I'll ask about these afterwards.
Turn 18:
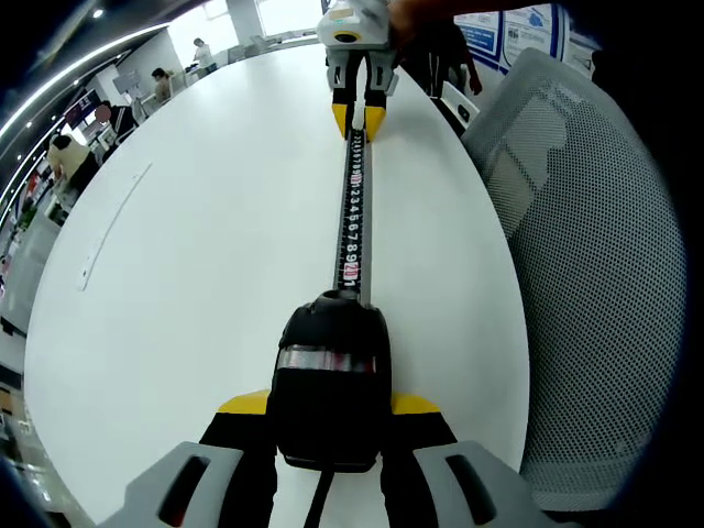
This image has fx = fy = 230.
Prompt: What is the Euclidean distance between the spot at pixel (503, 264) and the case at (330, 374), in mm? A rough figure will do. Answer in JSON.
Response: {"value_mm": 179}

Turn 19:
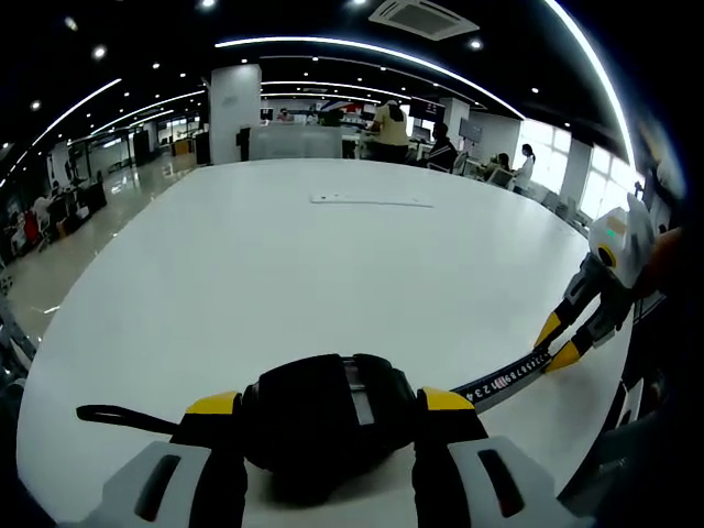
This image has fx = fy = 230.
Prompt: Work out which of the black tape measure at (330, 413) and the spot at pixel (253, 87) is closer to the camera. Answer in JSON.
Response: {"value": "black tape measure at (330, 413)"}

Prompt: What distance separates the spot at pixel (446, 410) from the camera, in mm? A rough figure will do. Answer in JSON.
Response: {"value_mm": 76}

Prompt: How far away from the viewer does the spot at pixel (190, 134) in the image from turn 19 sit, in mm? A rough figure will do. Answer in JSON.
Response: {"value_mm": 3960}

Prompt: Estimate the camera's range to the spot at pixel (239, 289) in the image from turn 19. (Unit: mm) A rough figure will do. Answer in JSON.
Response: {"value_mm": 234}

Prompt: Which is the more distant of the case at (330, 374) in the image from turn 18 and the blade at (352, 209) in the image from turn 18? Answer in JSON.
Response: {"value": "blade"}

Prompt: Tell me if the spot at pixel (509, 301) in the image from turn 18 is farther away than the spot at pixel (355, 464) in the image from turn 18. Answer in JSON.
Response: {"value": true}

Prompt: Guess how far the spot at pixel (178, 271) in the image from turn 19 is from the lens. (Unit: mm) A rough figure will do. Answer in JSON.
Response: {"value_mm": 250}

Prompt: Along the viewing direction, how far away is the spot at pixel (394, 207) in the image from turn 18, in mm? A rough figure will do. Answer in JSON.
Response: {"value_mm": 205}

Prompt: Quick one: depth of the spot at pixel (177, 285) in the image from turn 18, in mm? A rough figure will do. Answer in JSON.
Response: {"value_mm": 199}

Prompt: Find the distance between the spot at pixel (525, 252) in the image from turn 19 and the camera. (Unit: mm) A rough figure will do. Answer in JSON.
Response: {"value_mm": 374}

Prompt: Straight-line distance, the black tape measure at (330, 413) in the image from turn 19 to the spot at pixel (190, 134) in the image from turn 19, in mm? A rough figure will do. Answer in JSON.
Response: {"value_mm": 6338}

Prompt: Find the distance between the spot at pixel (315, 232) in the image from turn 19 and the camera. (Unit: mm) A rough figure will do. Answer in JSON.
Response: {"value_mm": 341}

